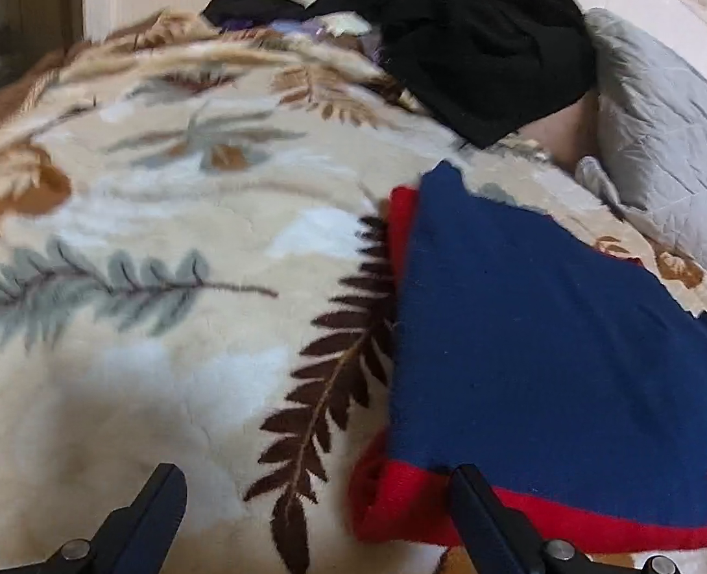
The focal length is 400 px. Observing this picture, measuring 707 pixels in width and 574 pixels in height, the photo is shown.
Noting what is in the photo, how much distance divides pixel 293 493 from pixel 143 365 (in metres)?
0.08

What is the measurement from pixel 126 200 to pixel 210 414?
16.1 centimetres

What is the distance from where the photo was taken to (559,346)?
7.04 inches

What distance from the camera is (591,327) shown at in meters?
0.20

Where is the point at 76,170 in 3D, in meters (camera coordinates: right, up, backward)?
(-0.195, 0.096, -0.231)

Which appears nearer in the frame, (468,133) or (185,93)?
(185,93)

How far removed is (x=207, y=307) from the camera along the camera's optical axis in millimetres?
172

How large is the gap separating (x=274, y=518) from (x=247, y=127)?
0.30 metres

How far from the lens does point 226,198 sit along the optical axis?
234 millimetres

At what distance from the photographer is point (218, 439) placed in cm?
12.8

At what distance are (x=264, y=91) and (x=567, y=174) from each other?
1.294ft

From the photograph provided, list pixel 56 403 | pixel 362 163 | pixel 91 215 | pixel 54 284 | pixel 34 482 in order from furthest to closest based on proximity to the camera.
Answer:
pixel 362 163, pixel 91 215, pixel 54 284, pixel 56 403, pixel 34 482

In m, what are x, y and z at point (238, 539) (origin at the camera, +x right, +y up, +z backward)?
(-0.036, -0.080, -0.104)

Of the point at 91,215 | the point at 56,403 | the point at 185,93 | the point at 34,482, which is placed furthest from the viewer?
the point at 185,93

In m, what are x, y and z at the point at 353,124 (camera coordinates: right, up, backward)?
(0.003, 0.161, -0.370)

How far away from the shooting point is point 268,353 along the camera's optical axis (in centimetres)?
16.2

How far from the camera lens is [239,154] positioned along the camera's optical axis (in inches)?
10.92

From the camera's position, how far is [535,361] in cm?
16.6

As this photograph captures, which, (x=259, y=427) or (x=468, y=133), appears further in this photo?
(x=468, y=133)

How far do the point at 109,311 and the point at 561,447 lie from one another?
0.20m

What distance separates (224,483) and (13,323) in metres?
0.12

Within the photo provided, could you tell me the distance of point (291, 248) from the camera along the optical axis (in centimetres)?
21.1

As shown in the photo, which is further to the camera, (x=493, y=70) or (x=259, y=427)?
(x=493, y=70)
